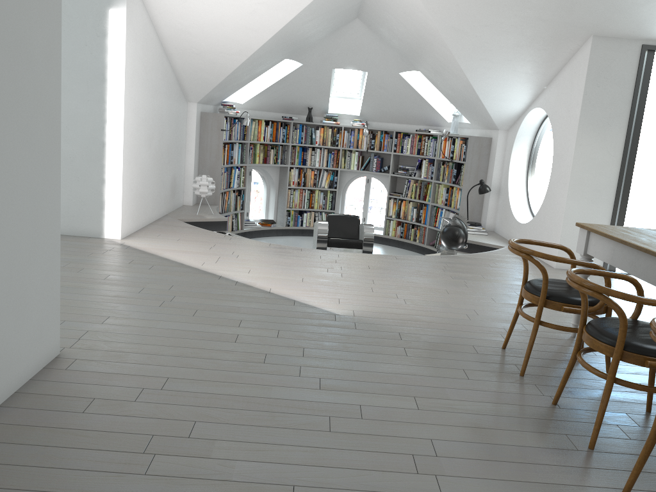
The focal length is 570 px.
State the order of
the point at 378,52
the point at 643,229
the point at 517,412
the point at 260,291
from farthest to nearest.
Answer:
the point at 378,52 > the point at 260,291 > the point at 643,229 > the point at 517,412

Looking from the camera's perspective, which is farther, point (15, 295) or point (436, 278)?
point (436, 278)

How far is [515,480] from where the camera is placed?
2217mm

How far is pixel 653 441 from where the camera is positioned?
2091mm

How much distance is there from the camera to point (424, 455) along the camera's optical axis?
2.34 meters

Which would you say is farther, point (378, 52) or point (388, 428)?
point (378, 52)

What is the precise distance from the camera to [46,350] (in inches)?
111

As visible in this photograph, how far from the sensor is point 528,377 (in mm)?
3224

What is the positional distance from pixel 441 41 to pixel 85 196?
13.4ft

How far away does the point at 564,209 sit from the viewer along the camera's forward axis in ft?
20.0

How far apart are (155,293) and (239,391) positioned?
162 centimetres

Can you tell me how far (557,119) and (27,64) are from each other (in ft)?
18.5

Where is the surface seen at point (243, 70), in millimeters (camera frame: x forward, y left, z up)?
(7434, 1111, 2071)

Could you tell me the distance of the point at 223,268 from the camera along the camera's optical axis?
4.99m

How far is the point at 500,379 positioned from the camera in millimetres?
3155

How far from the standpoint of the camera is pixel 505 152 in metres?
8.21

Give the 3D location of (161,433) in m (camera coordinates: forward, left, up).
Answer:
(2.33, 0.68, -0.84)

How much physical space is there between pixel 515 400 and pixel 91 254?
3793 millimetres

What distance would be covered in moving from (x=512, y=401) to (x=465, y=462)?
2.33 feet

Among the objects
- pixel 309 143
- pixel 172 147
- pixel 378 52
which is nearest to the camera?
pixel 172 147

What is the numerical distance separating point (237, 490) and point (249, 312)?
6.34 feet

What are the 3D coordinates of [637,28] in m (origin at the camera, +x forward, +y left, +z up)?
(5.62, -3.07, 1.99)
